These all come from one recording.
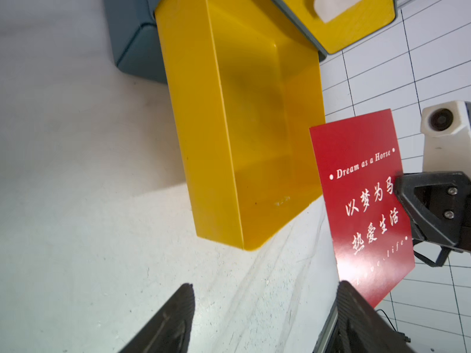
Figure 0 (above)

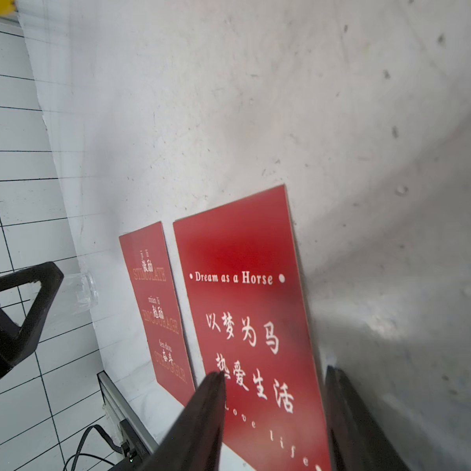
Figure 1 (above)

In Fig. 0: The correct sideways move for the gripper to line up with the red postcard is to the right.
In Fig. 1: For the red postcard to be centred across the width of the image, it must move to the right.
